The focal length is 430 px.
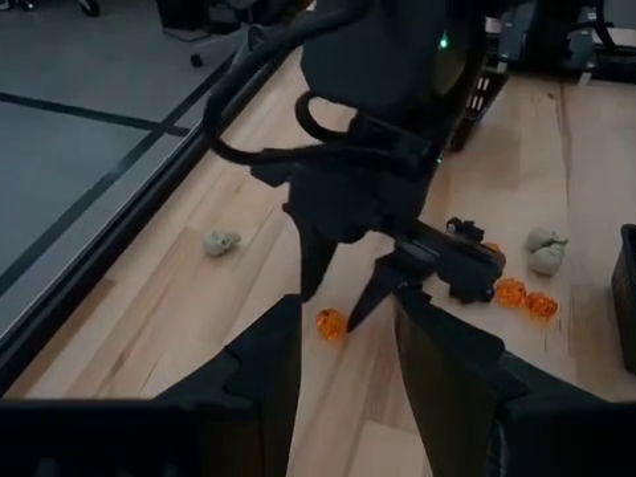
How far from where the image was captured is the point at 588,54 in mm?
572

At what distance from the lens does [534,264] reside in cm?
36.0

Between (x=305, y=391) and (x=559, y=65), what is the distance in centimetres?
54.6

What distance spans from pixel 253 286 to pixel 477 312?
0.605 feet

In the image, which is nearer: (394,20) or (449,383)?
(449,383)

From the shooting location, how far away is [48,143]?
197.2 centimetres

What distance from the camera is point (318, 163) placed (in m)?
0.23

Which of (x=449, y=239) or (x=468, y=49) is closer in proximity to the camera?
(x=468, y=49)

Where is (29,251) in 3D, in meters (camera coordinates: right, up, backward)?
(-1.031, -0.045, -1.526)

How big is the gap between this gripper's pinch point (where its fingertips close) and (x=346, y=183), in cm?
13.2

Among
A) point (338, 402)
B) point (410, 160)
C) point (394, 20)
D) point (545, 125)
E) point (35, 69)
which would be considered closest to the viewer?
point (394, 20)

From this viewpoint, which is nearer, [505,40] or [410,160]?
[410,160]

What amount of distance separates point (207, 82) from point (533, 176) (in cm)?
217.9

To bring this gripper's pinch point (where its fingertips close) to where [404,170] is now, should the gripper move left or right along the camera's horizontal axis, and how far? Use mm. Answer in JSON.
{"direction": "right", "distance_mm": 38}

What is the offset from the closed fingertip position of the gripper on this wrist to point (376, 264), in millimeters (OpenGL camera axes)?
(27, 3, -165)

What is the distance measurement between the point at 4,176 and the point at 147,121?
0.65 metres

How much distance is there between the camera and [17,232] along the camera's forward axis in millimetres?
1589

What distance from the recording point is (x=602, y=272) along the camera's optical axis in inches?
14.30

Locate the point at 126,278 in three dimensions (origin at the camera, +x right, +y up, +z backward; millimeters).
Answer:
(-168, -35, -375)

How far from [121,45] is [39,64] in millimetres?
477

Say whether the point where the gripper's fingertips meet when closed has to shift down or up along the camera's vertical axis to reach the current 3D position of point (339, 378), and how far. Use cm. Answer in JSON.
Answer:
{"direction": "down", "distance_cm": 8.0}

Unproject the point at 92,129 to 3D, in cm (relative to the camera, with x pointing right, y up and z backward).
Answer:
(-107.7, 52.1, -204.1)

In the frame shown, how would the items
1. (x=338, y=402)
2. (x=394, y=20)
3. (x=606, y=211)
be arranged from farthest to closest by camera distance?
(x=606, y=211), (x=338, y=402), (x=394, y=20)

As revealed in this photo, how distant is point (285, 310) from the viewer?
3.65 inches

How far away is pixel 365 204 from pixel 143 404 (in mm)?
206

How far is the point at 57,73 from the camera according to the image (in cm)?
243.8

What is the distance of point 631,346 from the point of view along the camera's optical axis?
0.29 m
